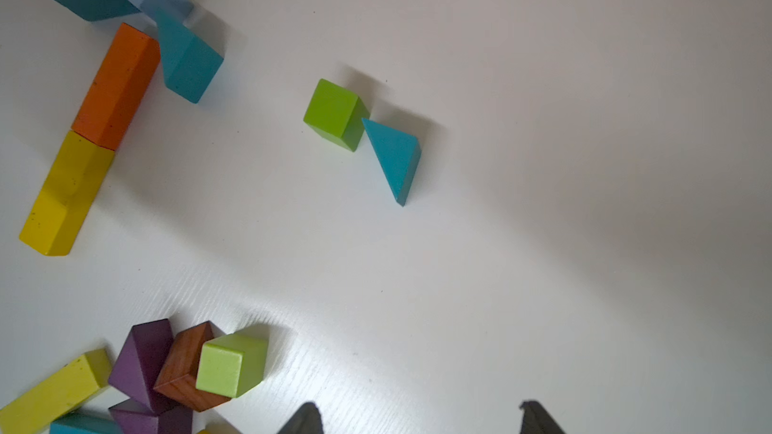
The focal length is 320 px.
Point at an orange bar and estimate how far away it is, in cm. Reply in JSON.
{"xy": [108, 108], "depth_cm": 24.7}
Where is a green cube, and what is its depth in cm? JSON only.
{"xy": [336, 112], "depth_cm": 21.3}
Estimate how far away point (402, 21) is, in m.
0.241
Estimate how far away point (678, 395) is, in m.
0.214
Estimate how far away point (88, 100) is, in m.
0.250
